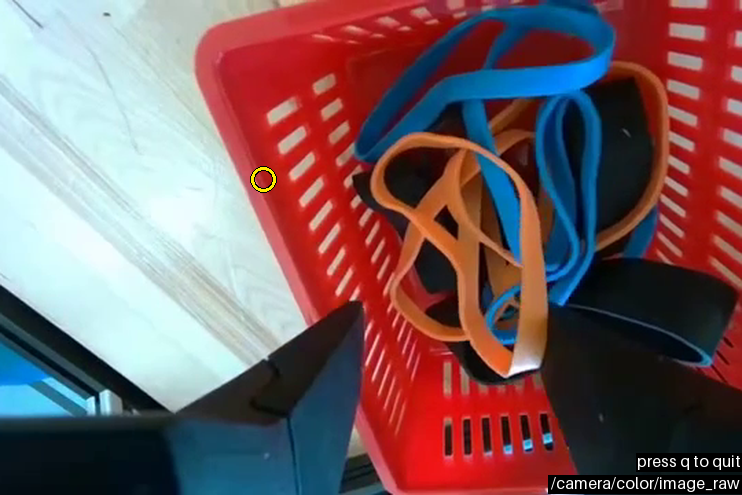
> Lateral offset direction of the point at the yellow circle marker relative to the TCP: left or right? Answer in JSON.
{"result": "left"}
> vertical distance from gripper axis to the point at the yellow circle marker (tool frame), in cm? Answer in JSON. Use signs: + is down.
{"down_cm": -4}
